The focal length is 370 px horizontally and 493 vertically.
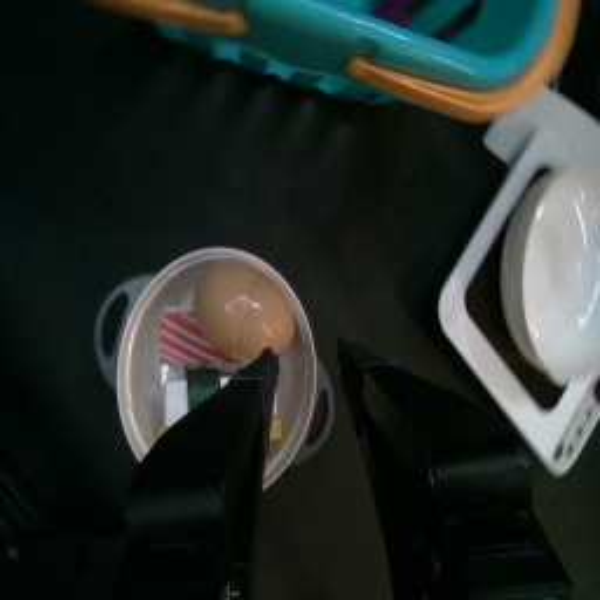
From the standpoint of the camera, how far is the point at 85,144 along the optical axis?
0.803 feet

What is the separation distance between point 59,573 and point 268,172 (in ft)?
0.788

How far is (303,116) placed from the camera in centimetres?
26.4

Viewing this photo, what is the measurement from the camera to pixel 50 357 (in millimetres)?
244

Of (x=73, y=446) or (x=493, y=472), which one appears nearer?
(x=493, y=472)

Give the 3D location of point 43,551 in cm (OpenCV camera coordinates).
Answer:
(-16.2, 11.8, 22.9)

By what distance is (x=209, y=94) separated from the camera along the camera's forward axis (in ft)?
0.835

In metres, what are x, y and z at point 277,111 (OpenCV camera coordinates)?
(-0.017, -0.102, 0.261)

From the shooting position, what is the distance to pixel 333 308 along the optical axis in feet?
0.884

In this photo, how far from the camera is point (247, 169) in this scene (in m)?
0.262

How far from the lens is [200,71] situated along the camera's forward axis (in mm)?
252

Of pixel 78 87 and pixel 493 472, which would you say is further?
pixel 78 87

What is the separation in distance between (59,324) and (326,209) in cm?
19.3

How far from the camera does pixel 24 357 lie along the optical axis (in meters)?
0.240

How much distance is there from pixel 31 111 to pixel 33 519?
19.6cm

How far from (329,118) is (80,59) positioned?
0.170 metres

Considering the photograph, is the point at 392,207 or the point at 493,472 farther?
the point at 392,207

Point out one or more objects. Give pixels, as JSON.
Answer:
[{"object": "small pot", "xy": [139, 355]}]
